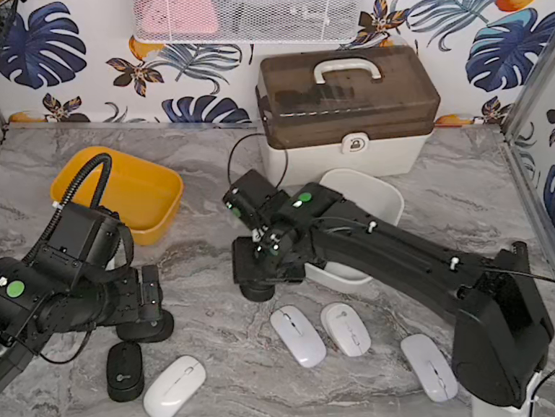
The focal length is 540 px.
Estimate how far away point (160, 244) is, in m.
1.04
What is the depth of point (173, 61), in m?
1.14
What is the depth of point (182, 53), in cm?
112.5
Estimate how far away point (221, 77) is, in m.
1.17
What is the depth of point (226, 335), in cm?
91.8
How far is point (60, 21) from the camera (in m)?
1.06
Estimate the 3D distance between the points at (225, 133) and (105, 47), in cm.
32.0
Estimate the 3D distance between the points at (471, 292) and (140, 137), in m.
0.86
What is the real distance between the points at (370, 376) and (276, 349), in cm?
15.8
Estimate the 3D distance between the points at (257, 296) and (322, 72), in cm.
44.9
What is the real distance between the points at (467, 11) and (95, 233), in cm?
86.2
